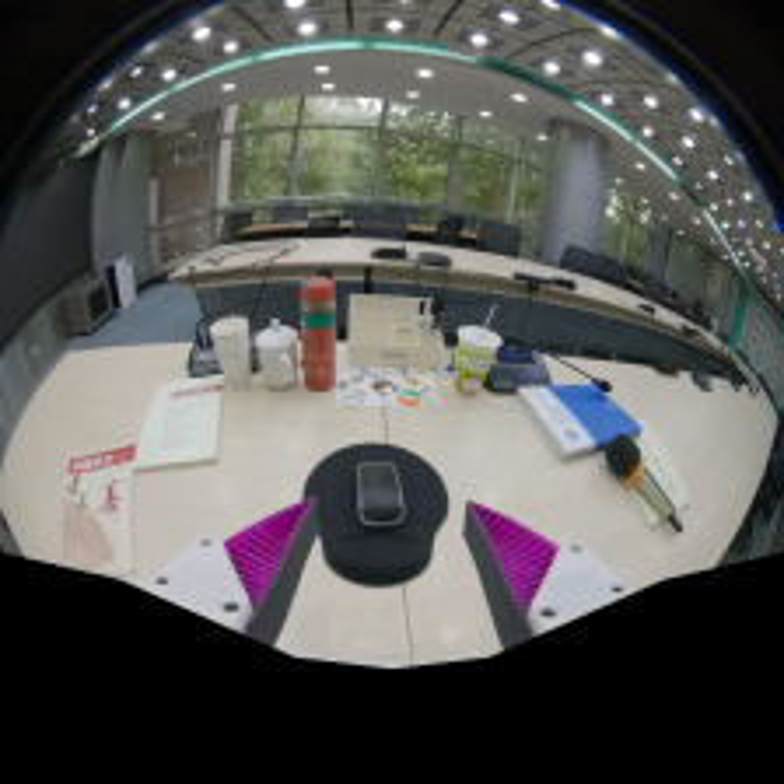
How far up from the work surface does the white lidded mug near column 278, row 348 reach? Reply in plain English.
I'd say 0.126 m.
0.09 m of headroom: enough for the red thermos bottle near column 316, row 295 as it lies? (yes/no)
no
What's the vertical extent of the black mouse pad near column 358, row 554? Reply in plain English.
It stands 0.015 m high.
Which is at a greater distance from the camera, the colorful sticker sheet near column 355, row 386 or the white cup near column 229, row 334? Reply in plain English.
the colorful sticker sheet
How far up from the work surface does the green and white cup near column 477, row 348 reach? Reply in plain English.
Its top is 0.135 m up.
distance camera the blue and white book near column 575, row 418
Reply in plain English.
0.580 m from the camera.
